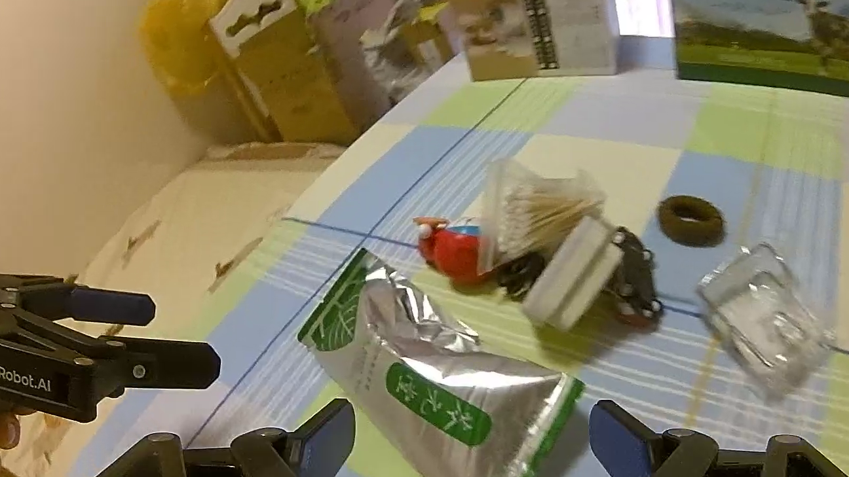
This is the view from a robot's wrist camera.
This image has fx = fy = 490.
(1) Which of these is longer in real life, the silver-and-green foil pouch or the white box near (575, 273)?
Solution: The silver-and-green foil pouch
(2) In camera terms, the target is the silver-and-green foil pouch near (447, 388): what left/right, up/down and forward/back move should the red toy near (457, 250) make to get there?
Solution: 3 millimetres left, 75 millimetres down, 81 millimetres back
(3) The white box near (575, 273) stays where it is. Does the silver-and-green foil pouch need to be moved left or right to reach it?
Solution: Right
(4) Considering only the image's vertical axis, to reach the silver-and-green foil pouch, which way does the white box near (575, 273) need to move?
Solution: Down
